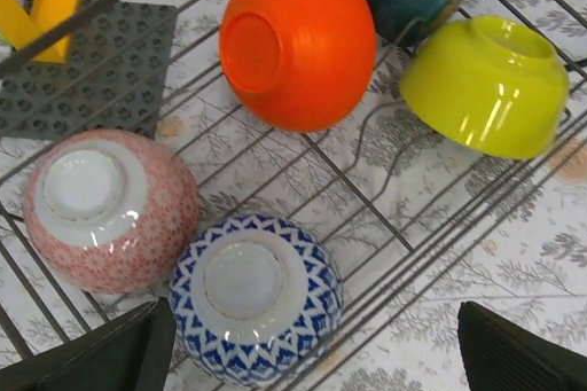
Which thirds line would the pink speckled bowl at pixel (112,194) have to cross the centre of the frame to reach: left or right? Right
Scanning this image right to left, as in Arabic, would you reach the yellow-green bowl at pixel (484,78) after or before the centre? Before
